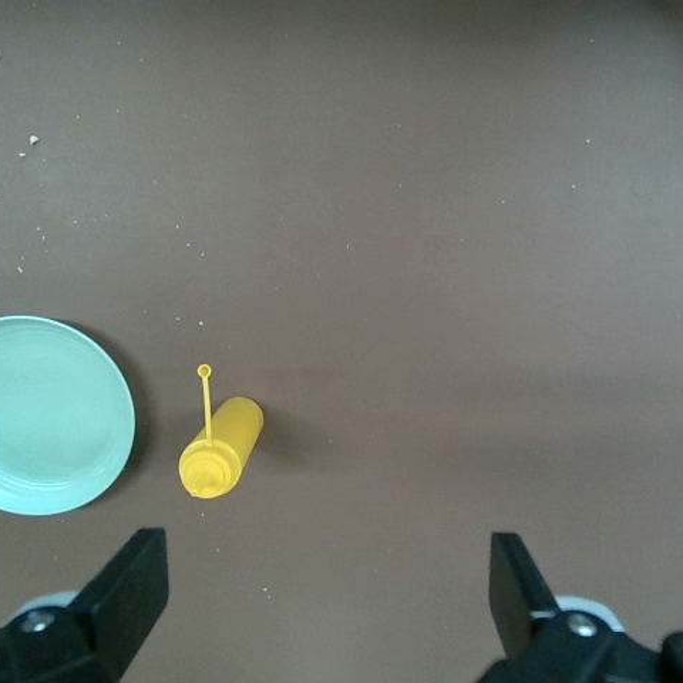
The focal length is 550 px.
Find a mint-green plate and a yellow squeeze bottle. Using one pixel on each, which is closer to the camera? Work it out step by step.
Mint-green plate: pixel (27, 406), depth ≈ 54.4 cm
Yellow squeeze bottle: pixel (214, 461), depth ≈ 41.3 cm
Compare the depths: 41.3 < 54.4
Closer to the camera: yellow squeeze bottle
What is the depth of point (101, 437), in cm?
55.0
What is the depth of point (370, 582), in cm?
59.9
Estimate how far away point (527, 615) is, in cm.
11.4
